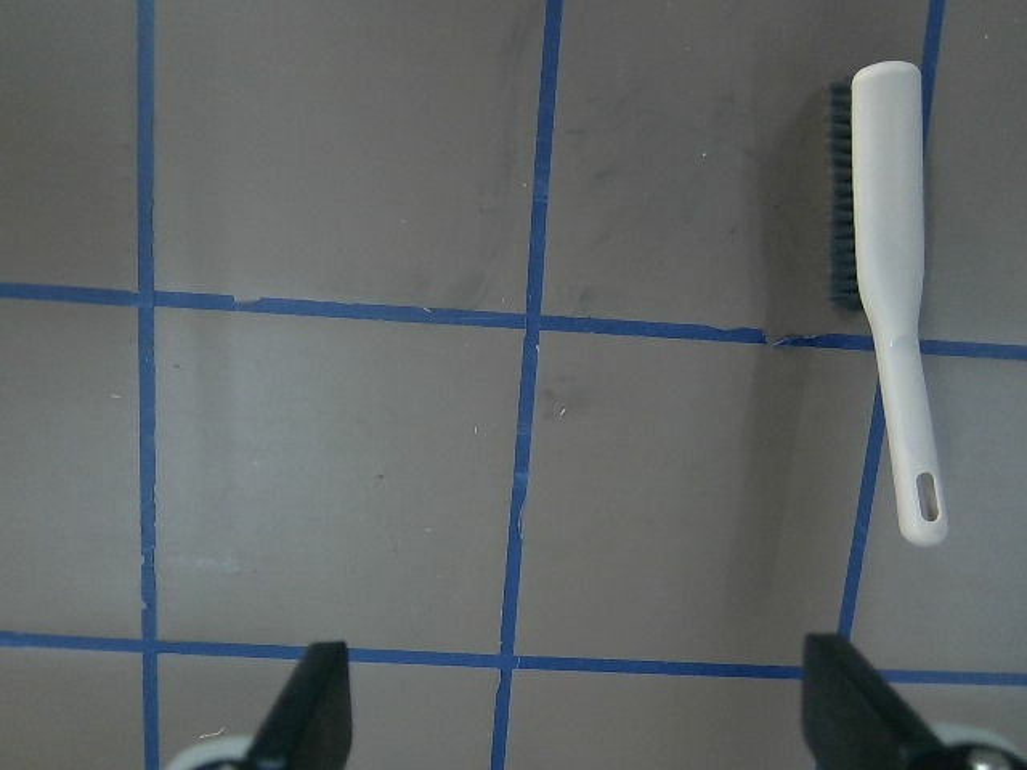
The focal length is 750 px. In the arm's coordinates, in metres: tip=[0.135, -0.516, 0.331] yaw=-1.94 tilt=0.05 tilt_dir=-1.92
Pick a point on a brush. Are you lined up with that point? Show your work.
Brush: at (875, 108)
Going straight down, the gripper lands at: (515, 423)
Error right in the image ≈ 0.205 m
Error up in the image ≈ 0.183 m
Image right, in the arm's axes = (cos(yaw), sin(yaw)) = (cos(-1.94), sin(-1.94)) = (-0.361, -0.933)
Image up, in the arm's axes = (-sin(yaw), cos(yaw)) = (0.933, -0.361)
Move = error right · image right + error up · image up = 0.205 · (-0.361, -0.933) + 0.183 · (0.933, -0.361) = (0.097, -0.257) m
Goal = tip + move = (0.135, -0.516) + (0.097, -0.257) = (0.232, -0.773) m
Distance to move = √(0.097² + (-0.257)²) = 0.275 m
Lined up (within 0.02 m)? 0.275 ≥ 0.02, so no
